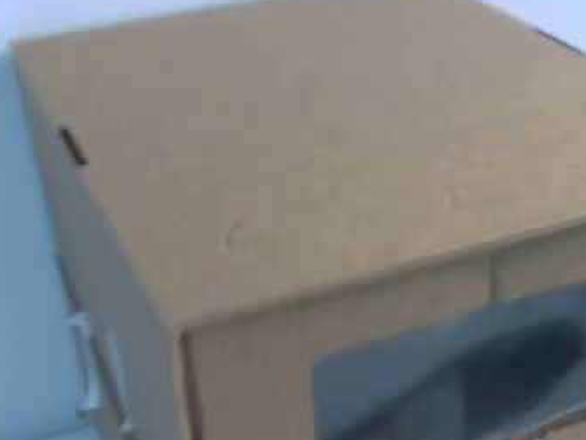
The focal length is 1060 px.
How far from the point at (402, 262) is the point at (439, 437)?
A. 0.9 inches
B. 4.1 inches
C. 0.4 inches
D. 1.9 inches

B

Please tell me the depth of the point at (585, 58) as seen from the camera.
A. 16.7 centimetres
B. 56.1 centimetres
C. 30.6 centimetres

B

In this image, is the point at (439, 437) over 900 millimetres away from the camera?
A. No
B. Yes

A

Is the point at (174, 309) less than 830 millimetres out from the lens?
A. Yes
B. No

A

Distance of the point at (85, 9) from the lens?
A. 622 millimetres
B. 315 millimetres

A

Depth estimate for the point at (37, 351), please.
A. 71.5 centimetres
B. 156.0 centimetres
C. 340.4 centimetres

A

